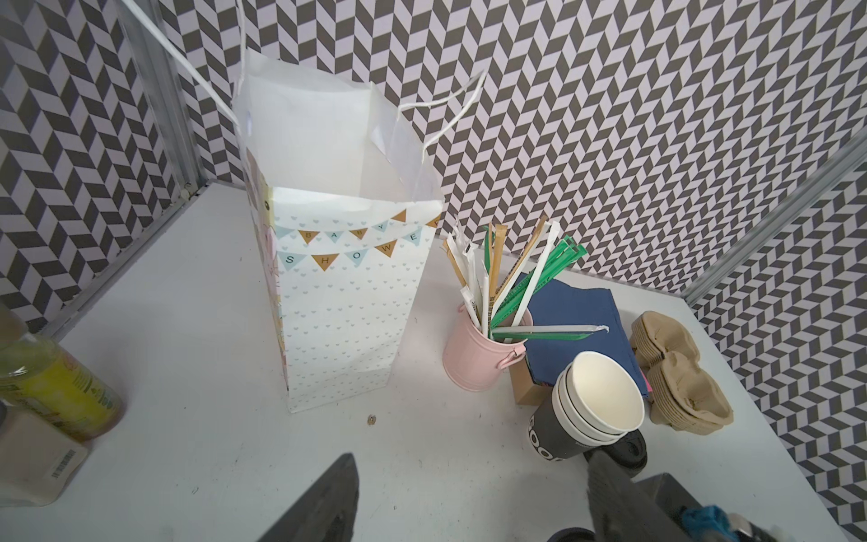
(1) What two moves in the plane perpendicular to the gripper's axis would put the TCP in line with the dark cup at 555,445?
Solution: 11.4cm right and 23.0cm down
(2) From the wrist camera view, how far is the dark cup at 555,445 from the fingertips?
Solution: 31.7cm
